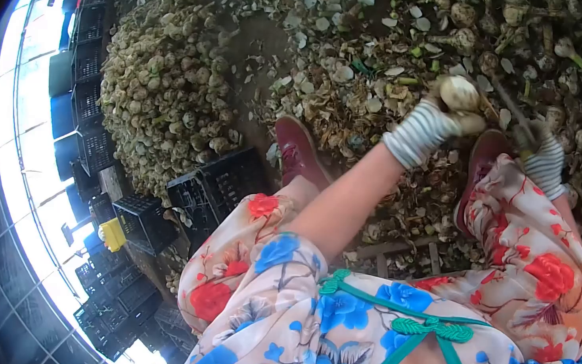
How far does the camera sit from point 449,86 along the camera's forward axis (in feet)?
0.726

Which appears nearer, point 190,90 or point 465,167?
point 465,167

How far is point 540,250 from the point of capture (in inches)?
5.17

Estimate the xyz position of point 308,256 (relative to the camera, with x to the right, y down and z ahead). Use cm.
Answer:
(1.8, 8.4, 26.5)

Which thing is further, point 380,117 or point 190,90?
point 190,90

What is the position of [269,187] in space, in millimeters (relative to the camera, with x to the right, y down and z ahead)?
(-72, 16, 801)

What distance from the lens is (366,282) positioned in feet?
0.736

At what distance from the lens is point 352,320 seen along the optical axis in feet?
0.593

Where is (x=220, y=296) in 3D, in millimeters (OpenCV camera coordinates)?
(-106, 156, 308)

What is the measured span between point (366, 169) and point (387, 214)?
338mm

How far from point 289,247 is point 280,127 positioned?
1.214 feet

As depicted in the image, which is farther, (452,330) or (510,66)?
(510,66)

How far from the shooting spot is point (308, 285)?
24.2cm

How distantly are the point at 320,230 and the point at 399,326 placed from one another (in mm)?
168

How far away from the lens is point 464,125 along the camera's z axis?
0.715 ft

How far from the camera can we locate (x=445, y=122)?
22.8 cm

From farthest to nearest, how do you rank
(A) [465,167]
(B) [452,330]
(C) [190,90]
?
(C) [190,90] → (A) [465,167] → (B) [452,330]

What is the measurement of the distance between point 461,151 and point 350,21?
15.36 inches

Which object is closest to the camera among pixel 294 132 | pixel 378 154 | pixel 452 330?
pixel 452 330

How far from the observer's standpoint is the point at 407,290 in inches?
7.71

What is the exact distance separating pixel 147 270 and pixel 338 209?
2.754 metres

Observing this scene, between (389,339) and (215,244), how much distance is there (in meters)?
0.310

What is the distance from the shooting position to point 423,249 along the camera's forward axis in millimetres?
540
